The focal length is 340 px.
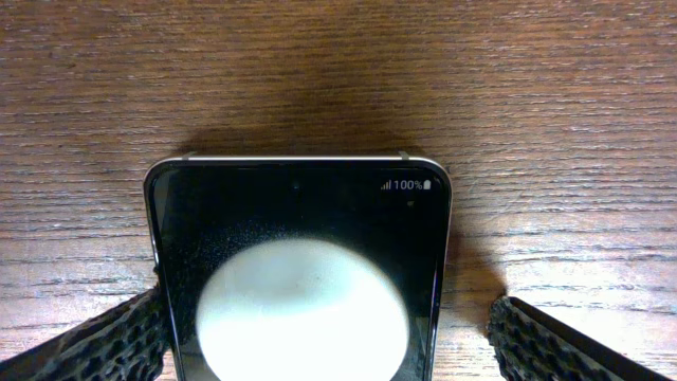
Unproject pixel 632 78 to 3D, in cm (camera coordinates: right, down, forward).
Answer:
(6.9, -2.7, 8.0)

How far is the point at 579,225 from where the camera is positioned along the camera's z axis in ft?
0.296

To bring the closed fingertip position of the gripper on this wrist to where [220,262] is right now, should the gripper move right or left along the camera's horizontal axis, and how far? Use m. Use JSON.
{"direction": "left", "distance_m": 0.028}

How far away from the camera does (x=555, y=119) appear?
0.083m

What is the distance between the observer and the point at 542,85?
0.263ft

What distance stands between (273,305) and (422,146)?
0.176ft

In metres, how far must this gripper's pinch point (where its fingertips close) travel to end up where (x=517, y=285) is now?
0.051

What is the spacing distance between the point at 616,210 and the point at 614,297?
0.088ft

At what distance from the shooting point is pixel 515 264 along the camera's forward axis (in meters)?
0.093

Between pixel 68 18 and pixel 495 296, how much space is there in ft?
0.416

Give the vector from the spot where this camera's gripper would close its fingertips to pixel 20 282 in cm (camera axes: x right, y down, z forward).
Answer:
(-8.9, -0.8, 0.1)

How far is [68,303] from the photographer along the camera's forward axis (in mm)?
98

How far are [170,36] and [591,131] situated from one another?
0.103 metres

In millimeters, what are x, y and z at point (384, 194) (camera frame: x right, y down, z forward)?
(10, 1, 79)

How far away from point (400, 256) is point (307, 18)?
5.9 centimetres

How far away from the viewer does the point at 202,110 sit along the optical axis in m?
0.082

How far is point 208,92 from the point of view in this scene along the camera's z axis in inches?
3.18

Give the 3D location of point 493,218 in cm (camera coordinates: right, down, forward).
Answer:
(4.0, 0.7, 9.0)

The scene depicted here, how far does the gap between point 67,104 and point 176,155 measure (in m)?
0.028

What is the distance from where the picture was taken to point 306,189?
78mm

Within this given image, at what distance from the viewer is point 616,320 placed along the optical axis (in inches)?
3.88
